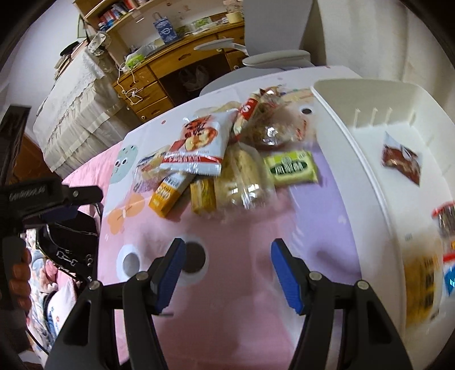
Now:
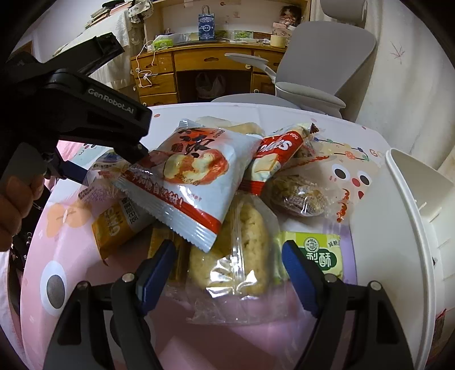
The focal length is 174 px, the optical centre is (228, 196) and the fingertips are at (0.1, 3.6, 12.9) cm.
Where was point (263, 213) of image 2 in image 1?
[247, 150]
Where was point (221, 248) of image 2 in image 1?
[228, 177]
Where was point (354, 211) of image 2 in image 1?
[315, 131]
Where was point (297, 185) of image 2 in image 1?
[266, 129]
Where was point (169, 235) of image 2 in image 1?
[200, 183]
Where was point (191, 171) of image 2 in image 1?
[200, 142]
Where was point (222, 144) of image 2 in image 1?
[211, 123]
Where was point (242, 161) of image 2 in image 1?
[225, 126]
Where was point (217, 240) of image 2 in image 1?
[224, 170]
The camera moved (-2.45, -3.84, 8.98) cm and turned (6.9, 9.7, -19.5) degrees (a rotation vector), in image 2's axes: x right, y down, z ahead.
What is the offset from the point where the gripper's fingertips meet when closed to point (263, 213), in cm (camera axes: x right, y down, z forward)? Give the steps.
Match in image 1: (247, 150)
Lens distortion: small
Corrected for the turn = (247, 150) rotated by (-6.9, -9.7, 19.5) degrees = (228, 176)
Parallax in y = 176 - 213 = -37 px
Pixels from centre = 176 - 196 = -20 px
Depth = (focal length * move down - pixels from centre * move ahead) / parallax = (174 * (-3.84) - (-20) * 8.98) / (-37) = (-668.16 - (-179.6)) / (-37) = -488.56 / (-37) = 13.2 cm
Right of the camera = (x - centre x) * depth / focal length = (263 - 228) * 13.2 / 174 = 2.7 cm
Down from the camera = (y - centre y) * depth / focal length = (213 - 196) * 13.2 / 174 = 1.3 cm
Offset = (right, down, depth) - fingertips = (2.7, 1.3, 13.2) - (0.1, 3.6, 12.9) = (2.6, -2.3, 0.3) cm
Is that point where the fingertips would close? no
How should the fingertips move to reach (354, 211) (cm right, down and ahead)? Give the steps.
Match in image 1: (315, 131)
Lens distortion: too large to triangulate
Depth ≈ 14.0 cm
Right of the camera ≈ 12.5 cm
Down from the camera ≈ 1.5 cm
Offset = (right, down, depth) - fingertips = (12.5, 1.5, 14.0) - (0.1, 3.6, 12.9) = (12.4, -2.1, 1.1) cm
Is that point where the fingertips would close? no
